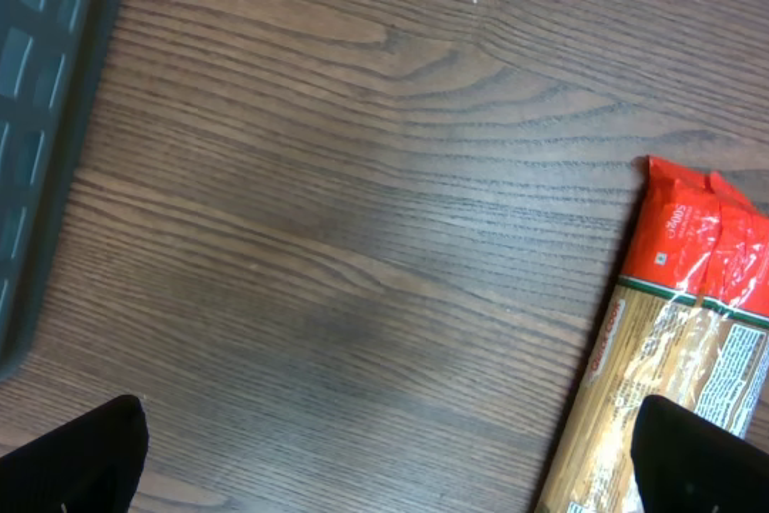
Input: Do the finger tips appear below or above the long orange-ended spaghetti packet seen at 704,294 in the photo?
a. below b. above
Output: a. below
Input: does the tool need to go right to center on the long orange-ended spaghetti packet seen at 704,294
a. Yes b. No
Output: a. Yes
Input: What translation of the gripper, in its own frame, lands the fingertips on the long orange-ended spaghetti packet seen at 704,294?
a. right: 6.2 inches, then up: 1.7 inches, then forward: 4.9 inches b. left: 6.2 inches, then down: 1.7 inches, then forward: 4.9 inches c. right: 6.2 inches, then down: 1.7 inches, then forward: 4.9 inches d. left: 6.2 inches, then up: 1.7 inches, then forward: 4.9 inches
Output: c. right: 6.2 inches, then down: 1.7 inches, then forward: 4.9 inches
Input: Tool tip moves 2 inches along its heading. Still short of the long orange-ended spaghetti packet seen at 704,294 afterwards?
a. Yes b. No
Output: a. Yes
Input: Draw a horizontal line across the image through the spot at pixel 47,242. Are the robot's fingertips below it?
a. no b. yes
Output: b. yes
